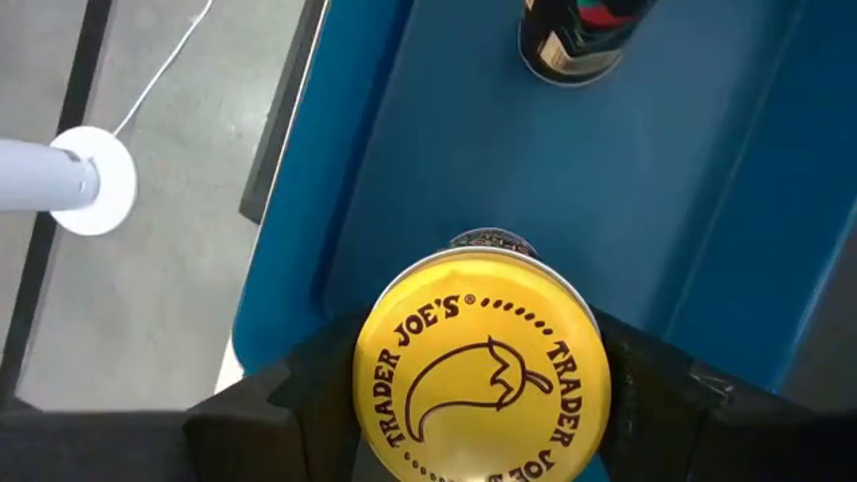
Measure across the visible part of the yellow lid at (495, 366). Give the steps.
Actual size ≈ 4.6 cm
Edge pixels: (354, 366), (607, 366)
Size in pixels = 607 − 354 = 253 px
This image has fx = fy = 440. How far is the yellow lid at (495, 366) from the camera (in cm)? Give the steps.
Depth = focal length × actual size / size in pixels = 440 × 4.6 / 253 = 8.0 cm
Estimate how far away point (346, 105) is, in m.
0.186
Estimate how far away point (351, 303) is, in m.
0.224
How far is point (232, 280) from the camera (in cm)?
114.3
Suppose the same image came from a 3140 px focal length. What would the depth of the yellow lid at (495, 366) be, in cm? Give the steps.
Depth = focal length × actual size / size in pixels = 3140 × 4.6 / 253 = 57.1 cm
